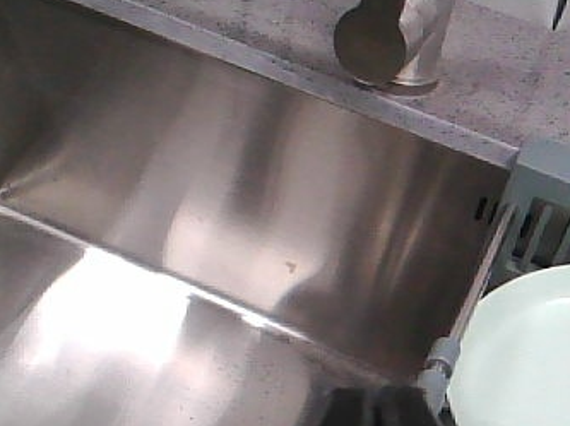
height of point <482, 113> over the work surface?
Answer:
0.0 cm.
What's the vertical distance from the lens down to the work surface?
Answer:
24.7 cm.
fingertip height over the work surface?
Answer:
14.8 cm.
